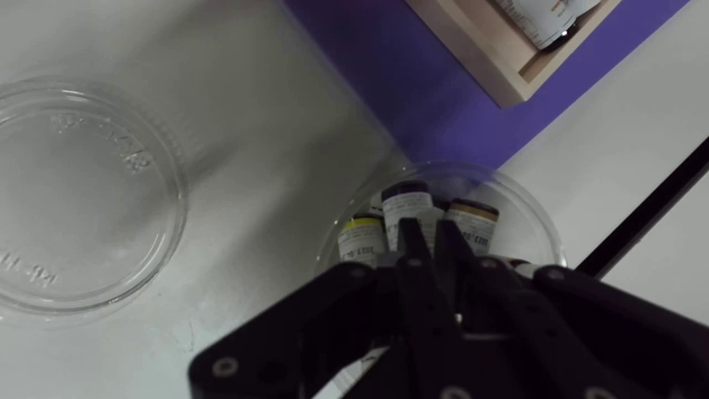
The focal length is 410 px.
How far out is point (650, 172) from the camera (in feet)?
0.911

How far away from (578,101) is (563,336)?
221 millimetres

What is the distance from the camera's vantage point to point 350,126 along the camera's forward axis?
0.236 m

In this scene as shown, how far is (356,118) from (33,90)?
166mm

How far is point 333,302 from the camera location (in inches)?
4.14

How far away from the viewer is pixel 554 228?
26.5 centimetres

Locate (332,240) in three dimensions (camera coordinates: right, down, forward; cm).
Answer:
(-1.4, 2.3, 23.6)

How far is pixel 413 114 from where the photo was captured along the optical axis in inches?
9.49

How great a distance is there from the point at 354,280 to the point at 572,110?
21.8cm

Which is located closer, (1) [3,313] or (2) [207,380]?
(2) [207,380]

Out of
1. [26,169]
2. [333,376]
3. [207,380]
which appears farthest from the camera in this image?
[26,169]

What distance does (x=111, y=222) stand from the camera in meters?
0.214

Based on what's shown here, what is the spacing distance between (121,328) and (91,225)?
0.057 m

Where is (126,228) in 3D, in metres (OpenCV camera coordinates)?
(-0.122, 0.014, 0.215)

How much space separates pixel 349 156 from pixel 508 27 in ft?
0.409

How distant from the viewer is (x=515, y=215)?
0.841ft

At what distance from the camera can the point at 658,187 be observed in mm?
281

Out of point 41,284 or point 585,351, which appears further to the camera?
point 41,284

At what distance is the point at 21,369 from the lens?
209 millimetres

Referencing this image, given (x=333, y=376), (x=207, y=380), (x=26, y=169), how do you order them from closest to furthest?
(x=207, y=380) < (x=333, y=376) < (x=26, y=169)

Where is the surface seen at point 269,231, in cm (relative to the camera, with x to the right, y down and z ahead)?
(-4.9, 1.7, 23.0)

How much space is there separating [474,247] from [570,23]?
0.471 feet

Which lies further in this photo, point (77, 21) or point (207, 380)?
point (77, 21)
